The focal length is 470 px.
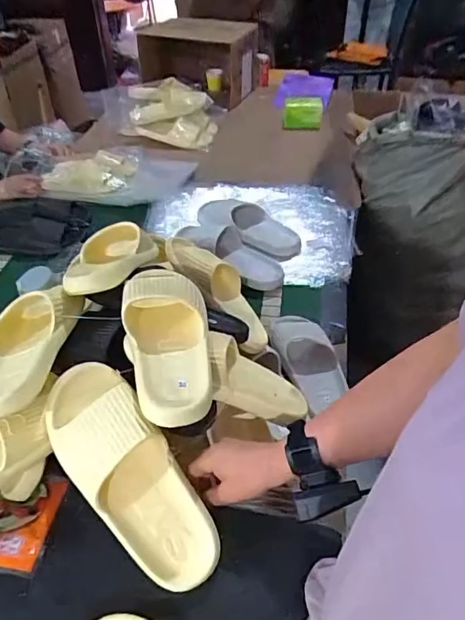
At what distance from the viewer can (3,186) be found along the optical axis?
128.5cm

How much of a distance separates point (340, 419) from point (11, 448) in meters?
0.36

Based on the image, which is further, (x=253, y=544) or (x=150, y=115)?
(x=150, y=115)

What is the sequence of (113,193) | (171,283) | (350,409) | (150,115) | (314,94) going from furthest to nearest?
(314,94) → (150,115) → (113,193) → (171,283) → (350,409)

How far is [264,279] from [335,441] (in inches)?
23.28

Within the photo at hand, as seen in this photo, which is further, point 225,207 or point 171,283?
point 225,207

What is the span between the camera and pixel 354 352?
1.47m

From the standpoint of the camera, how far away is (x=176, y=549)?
20.06 inches

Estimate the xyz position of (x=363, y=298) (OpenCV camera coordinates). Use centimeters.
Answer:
(38.8, -3.4, 138.3)

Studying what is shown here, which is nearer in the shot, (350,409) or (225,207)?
(350,409)

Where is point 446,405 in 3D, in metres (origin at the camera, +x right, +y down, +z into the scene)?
(0.112, 0.050, 0.243)

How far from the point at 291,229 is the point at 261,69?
1182 millimetres

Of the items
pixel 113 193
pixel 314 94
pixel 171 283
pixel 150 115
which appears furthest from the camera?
pixel 314 94

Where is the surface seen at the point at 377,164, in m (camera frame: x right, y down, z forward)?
(0.413, -0.413, 1.326)

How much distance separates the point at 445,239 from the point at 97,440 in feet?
3.72

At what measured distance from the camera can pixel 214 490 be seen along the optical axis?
0.55 m

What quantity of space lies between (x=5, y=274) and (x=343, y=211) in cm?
84.9

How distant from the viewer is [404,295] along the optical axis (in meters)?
1.39

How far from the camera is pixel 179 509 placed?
20.72 inches

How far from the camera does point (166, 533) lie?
51.4 centimetres

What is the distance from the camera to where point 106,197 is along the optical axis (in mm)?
1280

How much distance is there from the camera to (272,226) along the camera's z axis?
1.15 meters

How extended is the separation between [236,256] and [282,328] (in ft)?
0.87
